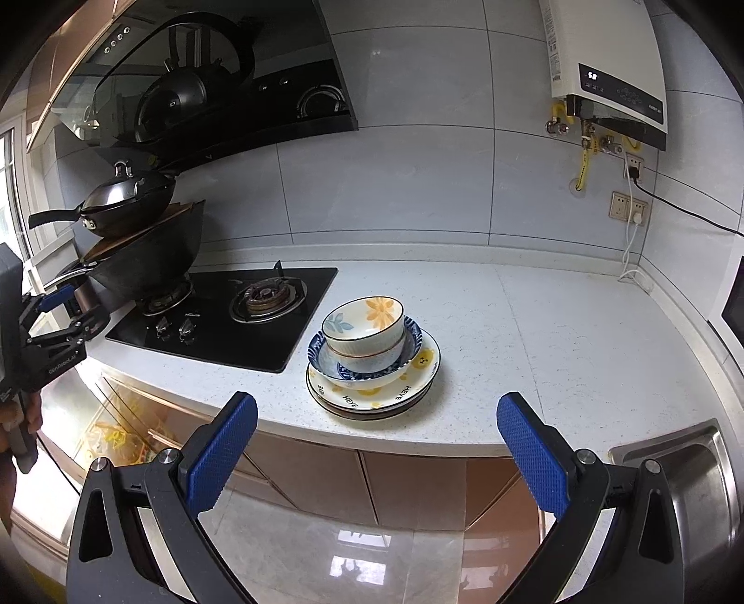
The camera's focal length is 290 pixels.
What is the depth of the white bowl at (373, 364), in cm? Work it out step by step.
Actual size ≈ 8.5 cm
Opposite edges: (340, 363), (402, 350)
Size in the image = √((402 − 340)² + (363 − 350)²) = 63 px
Distance = focal length × actual size / size in the image = 290 × 8.5 / 63 = 39.1 cm
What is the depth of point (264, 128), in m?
0.575
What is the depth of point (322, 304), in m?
0.651
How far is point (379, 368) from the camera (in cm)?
37.3
